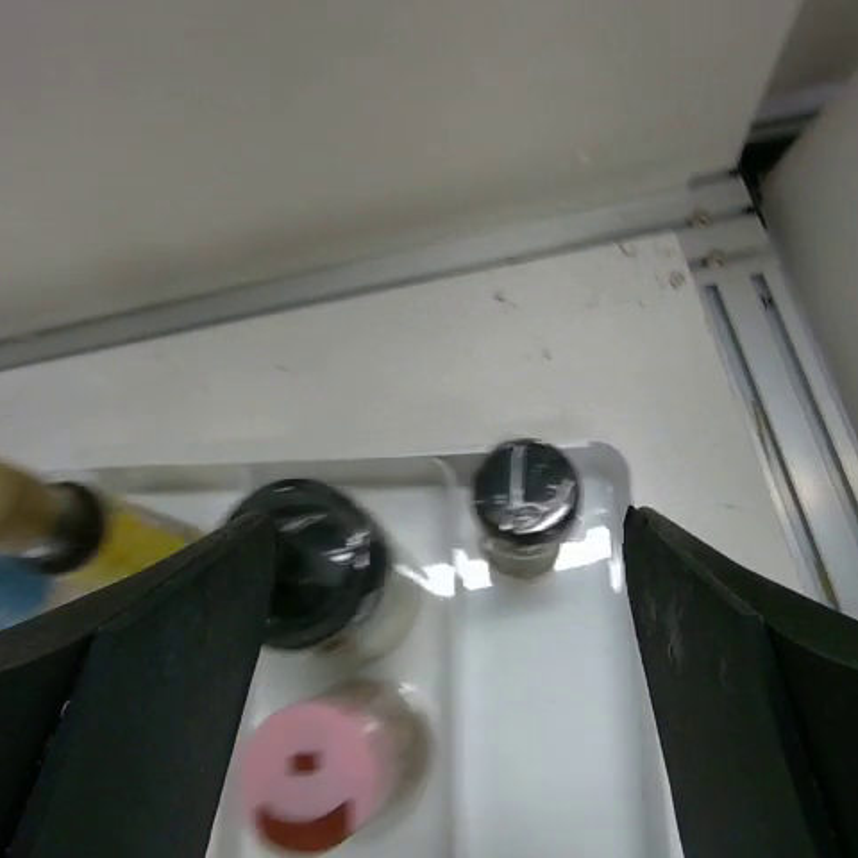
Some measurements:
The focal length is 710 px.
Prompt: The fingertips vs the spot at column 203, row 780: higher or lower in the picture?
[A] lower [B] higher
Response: B

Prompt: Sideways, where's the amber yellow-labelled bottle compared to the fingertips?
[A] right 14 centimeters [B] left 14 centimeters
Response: B

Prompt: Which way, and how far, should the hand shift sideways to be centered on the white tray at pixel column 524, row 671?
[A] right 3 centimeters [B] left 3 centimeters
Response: A

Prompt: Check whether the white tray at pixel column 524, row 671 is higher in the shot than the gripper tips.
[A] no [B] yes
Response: A

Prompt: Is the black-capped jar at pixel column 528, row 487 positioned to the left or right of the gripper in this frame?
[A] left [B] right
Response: B

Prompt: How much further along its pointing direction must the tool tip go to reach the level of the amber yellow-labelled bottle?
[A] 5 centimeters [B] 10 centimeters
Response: A

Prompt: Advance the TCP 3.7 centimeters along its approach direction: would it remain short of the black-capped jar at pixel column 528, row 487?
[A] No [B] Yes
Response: B

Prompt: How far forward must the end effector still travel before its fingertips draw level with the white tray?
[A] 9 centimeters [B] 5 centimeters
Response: B

